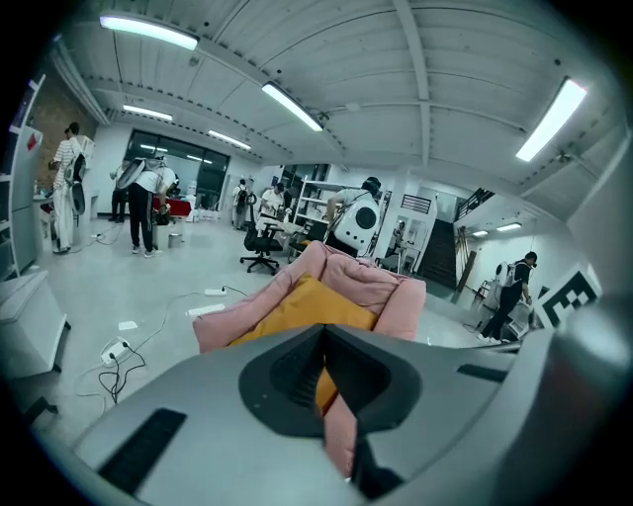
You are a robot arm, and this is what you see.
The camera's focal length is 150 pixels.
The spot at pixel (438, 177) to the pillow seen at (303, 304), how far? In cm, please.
348

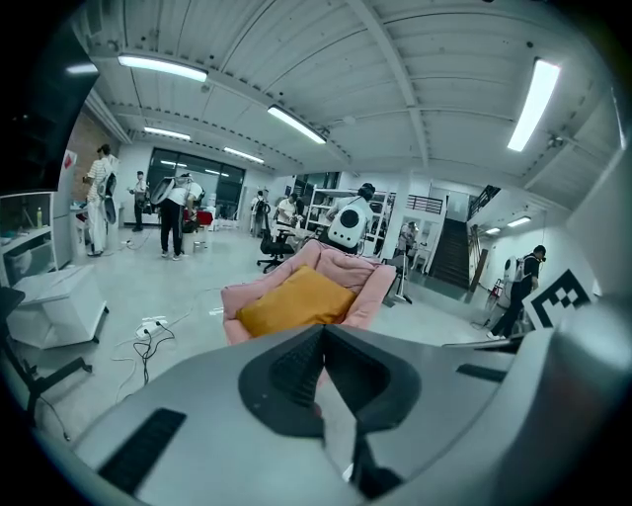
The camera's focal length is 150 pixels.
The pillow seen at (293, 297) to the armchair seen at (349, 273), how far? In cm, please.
36

